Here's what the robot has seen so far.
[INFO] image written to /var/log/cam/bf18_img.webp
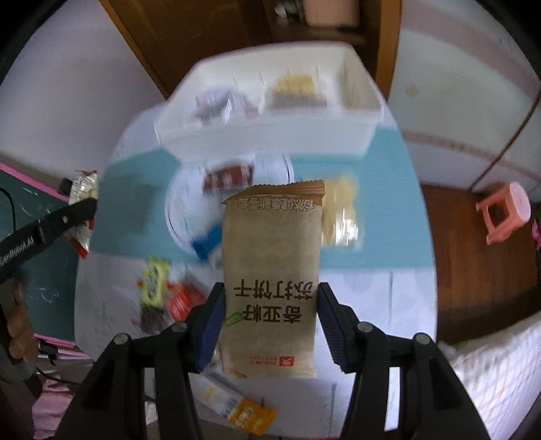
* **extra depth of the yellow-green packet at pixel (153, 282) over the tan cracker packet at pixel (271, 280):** 13.5cm
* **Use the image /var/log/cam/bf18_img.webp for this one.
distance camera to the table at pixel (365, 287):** 21.2cm
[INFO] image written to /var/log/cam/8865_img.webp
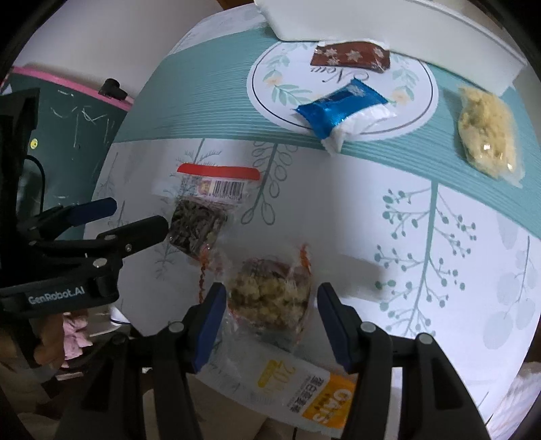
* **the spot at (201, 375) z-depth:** 14.8cm
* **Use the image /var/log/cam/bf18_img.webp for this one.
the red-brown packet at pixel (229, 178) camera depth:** 27.7cm
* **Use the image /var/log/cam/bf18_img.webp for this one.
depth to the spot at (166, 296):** 24.3cm
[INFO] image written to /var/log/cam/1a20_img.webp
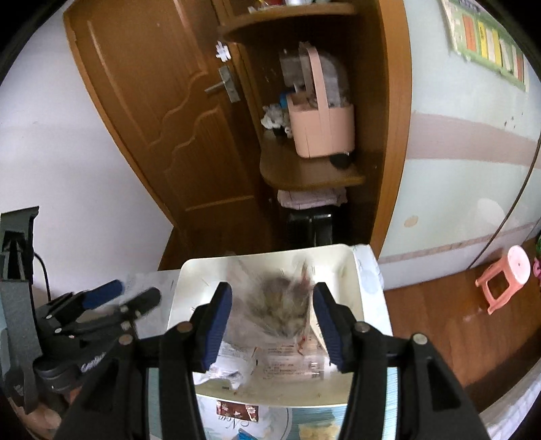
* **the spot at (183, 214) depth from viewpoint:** 142.5cm
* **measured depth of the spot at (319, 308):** 10.1cm
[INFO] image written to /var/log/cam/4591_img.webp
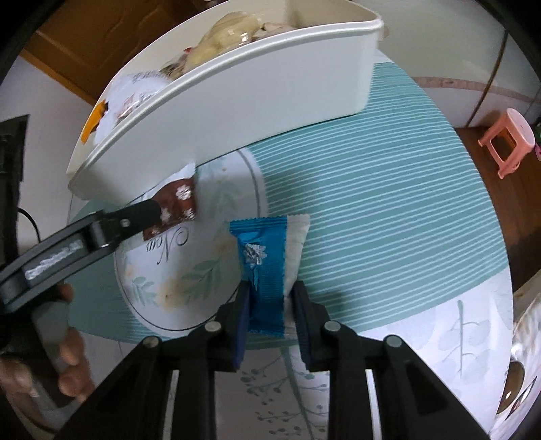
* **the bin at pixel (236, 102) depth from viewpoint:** 12.7cm
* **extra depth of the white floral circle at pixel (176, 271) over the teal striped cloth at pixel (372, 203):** 3.8cm
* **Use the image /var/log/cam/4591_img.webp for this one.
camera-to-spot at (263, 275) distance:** 10.9cm
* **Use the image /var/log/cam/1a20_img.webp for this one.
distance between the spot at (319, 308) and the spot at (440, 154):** 49.1cm
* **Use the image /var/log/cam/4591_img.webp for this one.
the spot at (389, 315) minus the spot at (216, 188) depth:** -6.0cm
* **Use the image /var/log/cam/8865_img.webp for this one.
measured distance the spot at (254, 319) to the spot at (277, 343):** 3.8cm
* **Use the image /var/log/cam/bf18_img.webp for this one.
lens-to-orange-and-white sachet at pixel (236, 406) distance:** 18.6cm
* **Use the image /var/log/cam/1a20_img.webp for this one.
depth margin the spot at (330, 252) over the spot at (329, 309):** 24.7cm
